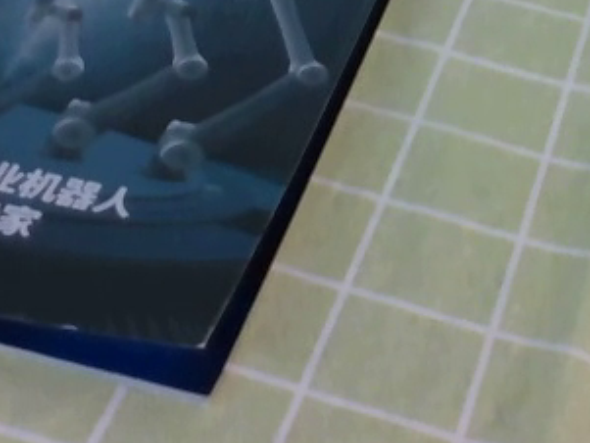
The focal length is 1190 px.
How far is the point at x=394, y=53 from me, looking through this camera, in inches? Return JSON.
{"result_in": 17.4}

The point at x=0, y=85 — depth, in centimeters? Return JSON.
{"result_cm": 41.0}

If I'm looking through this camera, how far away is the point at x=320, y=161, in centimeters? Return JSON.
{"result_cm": 40.8}

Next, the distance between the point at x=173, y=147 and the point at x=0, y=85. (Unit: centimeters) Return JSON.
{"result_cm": 6.4}

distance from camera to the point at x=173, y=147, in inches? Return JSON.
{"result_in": 15.6}

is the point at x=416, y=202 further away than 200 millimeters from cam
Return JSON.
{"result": true}

